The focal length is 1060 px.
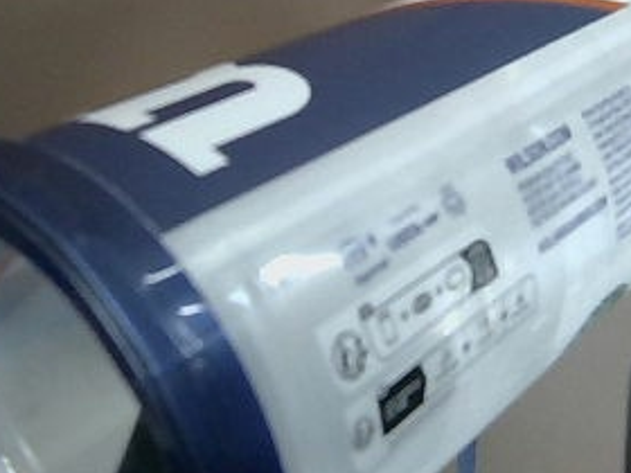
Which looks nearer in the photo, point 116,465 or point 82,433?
point 116,465

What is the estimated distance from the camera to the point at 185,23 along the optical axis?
192mm

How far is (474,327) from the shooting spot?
148 millimetres

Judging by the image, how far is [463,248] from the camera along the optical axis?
0.147 m

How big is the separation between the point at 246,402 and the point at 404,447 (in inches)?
1.14

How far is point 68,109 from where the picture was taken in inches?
7.00

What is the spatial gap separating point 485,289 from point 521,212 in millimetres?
15

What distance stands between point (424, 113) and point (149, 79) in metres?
0.058

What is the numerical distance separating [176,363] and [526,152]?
7.2 centimetres

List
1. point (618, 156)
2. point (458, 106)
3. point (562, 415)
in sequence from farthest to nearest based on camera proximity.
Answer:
point (562, 415)
point (618, 156)
point (458, 106)

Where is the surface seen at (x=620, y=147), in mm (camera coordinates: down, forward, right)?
(-15, 180, 53)

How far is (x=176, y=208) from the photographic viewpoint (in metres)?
0.125

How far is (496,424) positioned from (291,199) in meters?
0.219

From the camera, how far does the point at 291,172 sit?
0.448 ft

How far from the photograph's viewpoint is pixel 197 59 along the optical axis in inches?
7.76

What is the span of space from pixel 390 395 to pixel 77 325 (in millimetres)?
53

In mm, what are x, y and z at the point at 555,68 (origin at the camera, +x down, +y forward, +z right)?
(-29, 179, 41)

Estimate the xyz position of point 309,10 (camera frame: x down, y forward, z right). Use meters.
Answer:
(-0.047, 0.217, -0.001)

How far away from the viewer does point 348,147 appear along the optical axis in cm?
14.4

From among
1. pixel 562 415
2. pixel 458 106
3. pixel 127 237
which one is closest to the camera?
pixel 127 237

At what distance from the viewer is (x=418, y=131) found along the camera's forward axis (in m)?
0.152

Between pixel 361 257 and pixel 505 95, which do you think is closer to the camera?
pixel 361 257
